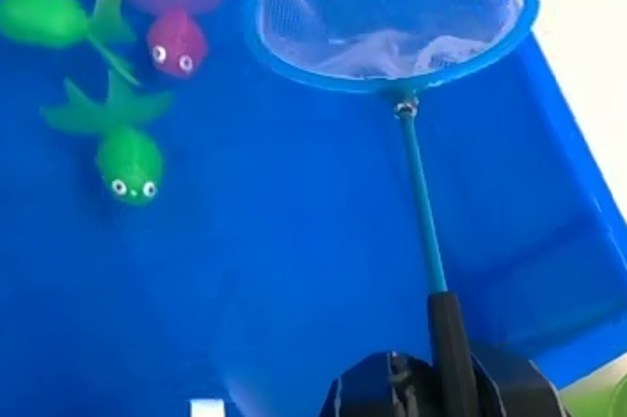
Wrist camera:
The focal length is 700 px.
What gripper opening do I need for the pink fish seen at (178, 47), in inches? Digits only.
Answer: 0.7
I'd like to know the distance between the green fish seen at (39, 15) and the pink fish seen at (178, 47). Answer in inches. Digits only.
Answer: 1.6
